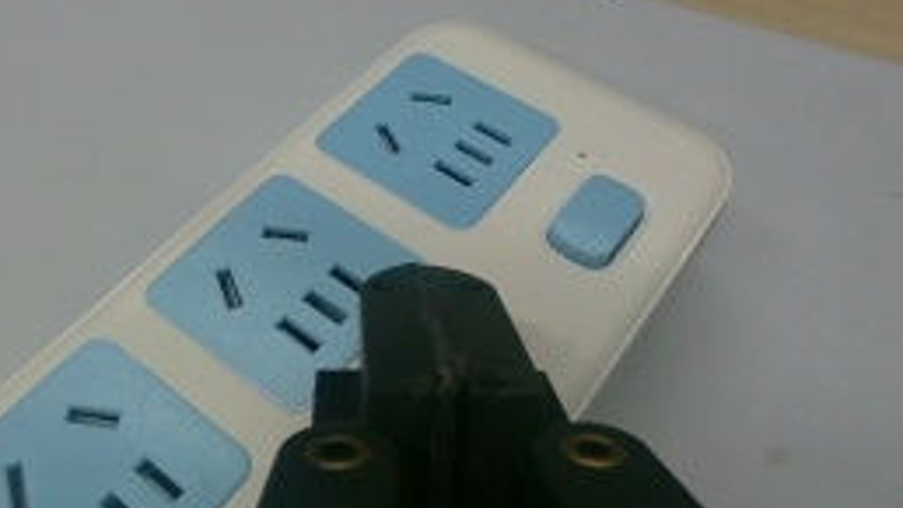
Input: Suppose a tracker confused the two and placed the power strip at the blue switch's location. In the image, is its error toward the left or right? Return JSON.
Output: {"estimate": "right"}
Input: Should I tell a person facing the camera to turn to their right from the blue switch to find the power strip? Return JSON.
Output: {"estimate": "yes"}
Input: Rotate this image 180 degrees: would the blue switch then appear lower than the power strip? Return JSON.
Output: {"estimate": "yes"}
